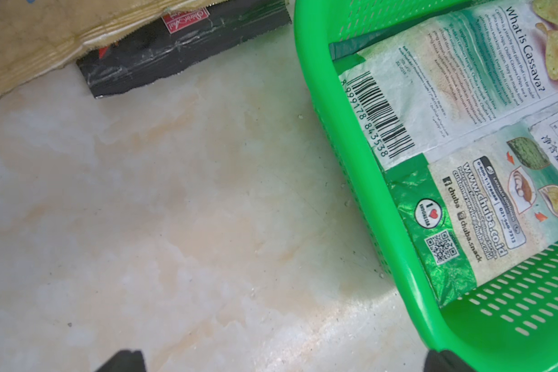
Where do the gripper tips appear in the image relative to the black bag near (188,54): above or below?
The gripper tips appear below the black bag near (188,54) in the image.

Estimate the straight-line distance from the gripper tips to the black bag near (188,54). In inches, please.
7.8 inches from the fingertips.

